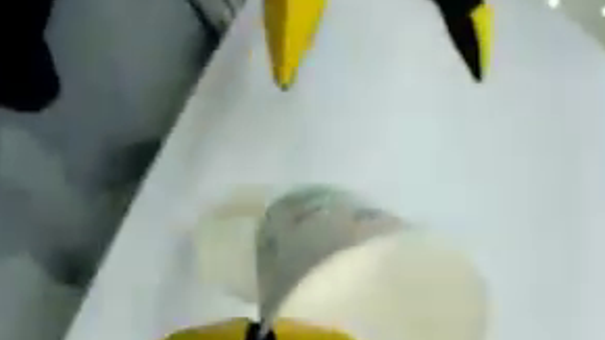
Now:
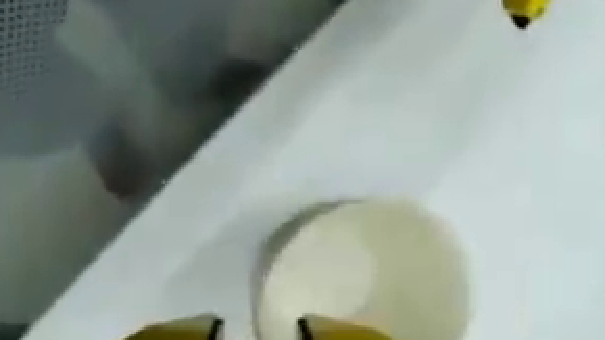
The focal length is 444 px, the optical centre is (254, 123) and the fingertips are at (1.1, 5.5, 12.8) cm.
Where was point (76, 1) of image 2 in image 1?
[4, 132]
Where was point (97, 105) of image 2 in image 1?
[34, 215]
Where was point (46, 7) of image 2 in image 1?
out of view
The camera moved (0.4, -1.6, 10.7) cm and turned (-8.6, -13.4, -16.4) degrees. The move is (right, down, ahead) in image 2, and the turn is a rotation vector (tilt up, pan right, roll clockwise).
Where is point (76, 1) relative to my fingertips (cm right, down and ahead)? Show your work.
Match in image 1: (4, 132)
Lens distortion: too large to triangulate
Depth ≈ 17.5 cm
Right of the camera ≈ -7.7 cm
Down from the camera ≈ -5.3 cm
Offset = (right, down, depth) − fingertips = (-7.7, -5.3, 17.5) − (1.1, 5.5, 12.8) = (-8.8, -10.8, 4.7) cm
Between the fingers? no
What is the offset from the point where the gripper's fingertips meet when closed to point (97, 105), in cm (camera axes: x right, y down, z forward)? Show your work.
Match in image 1: (34, 215)
Lens distortion: too large to triangulate
Depth ≈ 22.0 cm
Right of the camera ≈ -8.2 cm
Down from the camera ≈ -1.0 cm
Offset = (right, down, depth) − fingertips = (-8.2, -1.0, 22.0) − (1.1, 5.5, 12.8) = (-9.3, -6.5, 9.2) cm
Between the fingers? no
